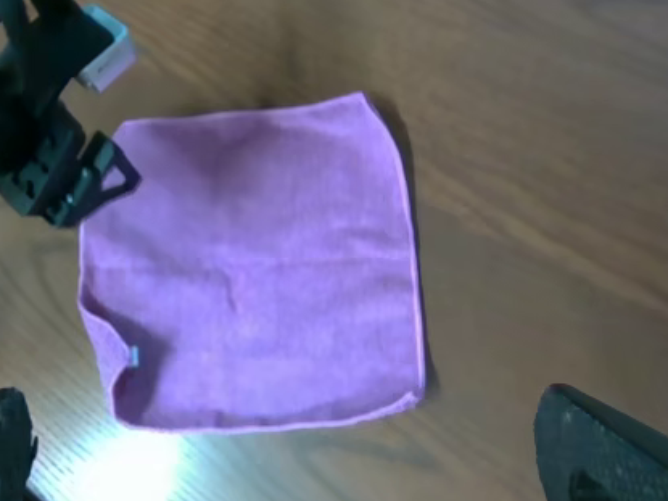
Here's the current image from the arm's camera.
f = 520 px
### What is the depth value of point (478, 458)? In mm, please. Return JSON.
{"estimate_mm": 405}

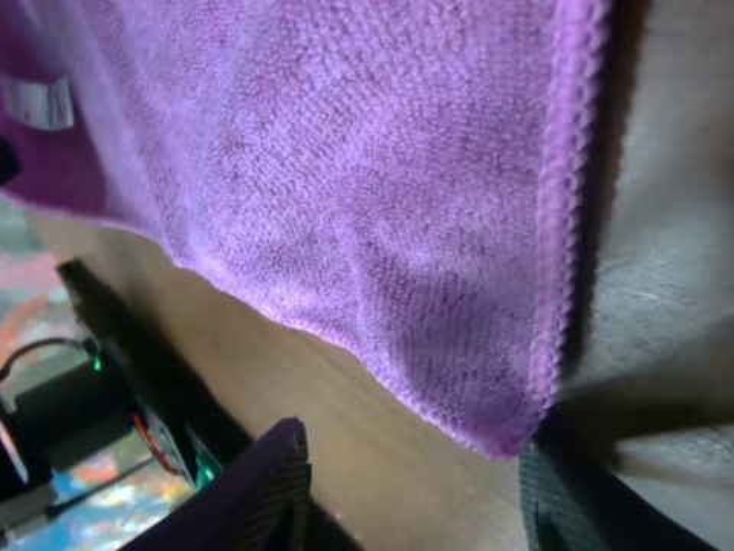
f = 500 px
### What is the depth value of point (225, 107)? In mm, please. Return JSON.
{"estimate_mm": 125}

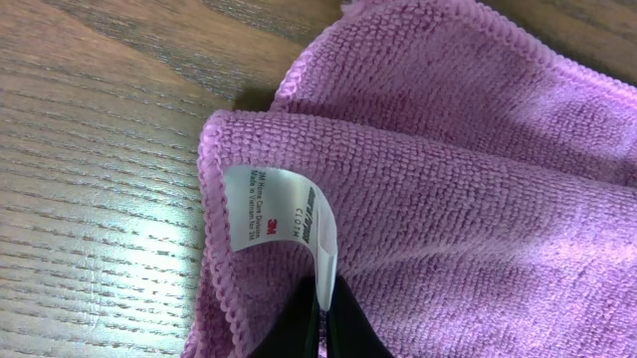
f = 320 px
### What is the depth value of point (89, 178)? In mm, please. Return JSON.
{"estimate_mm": 83}

